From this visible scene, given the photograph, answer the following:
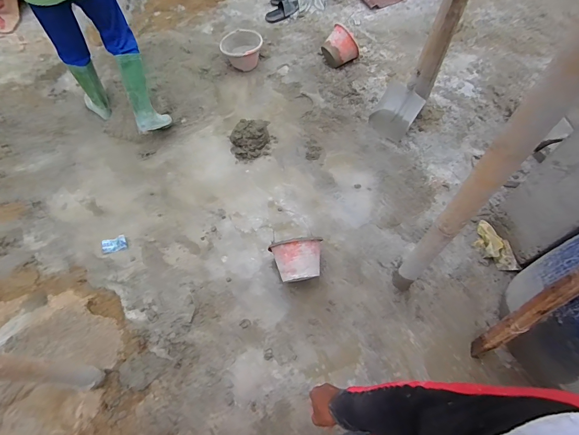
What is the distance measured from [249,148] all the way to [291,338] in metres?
0.939

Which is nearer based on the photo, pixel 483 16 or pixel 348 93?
pixel 348 93

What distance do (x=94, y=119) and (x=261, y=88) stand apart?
934 millimetres

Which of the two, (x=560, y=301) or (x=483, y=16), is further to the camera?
(x=483, y=16)

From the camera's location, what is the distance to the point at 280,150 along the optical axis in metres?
1.796

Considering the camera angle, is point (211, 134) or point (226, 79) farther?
point (226, 79)

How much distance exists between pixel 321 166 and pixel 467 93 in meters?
0.956

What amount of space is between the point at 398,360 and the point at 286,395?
44.1 centimetres

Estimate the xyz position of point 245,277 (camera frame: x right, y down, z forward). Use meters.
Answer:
(-0.191, 0.261, 1.496)

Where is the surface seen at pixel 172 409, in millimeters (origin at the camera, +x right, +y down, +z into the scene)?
(-417, 683, 1232)

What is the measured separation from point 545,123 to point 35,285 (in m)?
1.787

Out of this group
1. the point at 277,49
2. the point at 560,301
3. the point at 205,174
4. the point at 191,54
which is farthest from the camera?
the point at 277,49

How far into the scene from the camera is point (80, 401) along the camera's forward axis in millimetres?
1218

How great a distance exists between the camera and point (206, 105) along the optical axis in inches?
75.07

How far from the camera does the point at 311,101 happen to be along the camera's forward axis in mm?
1924

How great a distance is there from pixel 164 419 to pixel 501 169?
129.6 centimetres

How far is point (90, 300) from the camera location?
1.367 metres

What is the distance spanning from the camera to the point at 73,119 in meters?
1.896

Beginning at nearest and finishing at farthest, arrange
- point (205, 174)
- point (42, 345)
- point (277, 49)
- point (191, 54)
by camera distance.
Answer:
point (42, 345) < point (205, 174) < point (191, 54) < point (277, 49)

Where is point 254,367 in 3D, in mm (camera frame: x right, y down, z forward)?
(-134, 570, 1311)

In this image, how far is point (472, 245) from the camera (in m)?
1.531

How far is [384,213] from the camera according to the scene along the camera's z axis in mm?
1615

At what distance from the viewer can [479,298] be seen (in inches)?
56.15
